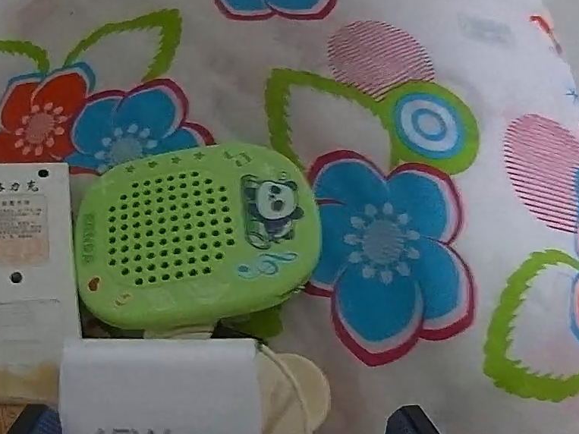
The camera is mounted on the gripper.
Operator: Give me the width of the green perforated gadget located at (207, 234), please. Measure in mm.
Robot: Something like 90 millimeters.
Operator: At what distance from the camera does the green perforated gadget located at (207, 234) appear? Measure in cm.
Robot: It's 16.7 centimeters away.
